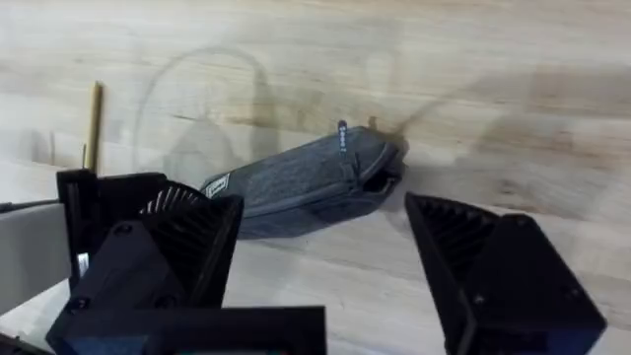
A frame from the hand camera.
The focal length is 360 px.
> Between the pen @ 94,124 and the bag @ 295,187, which is further from where the shot was taken? Answer in a sentence.
Between the bag @ 295,187 and the pen @ 94,124, the more distant from the lens is the pen.
> Depth reading at the surface at 290,260? Answer in a sentence.
The picture puts the surface at 290,260 at a depth of 16.3 inches.
> Please report the distance between the lens and the surface at 271,256. Answer in a sentence.
The z-distance from the camera to the surface at 271,256 is 16.6 inches.
> Not the pixel distance, the real one: how far is the surface at 136,212 from the bag @ 295,187? Answer in a sentence.
The real-world distance between the surface at 136,212 and the bag @ 295,187 is approximately 5.4 inches.
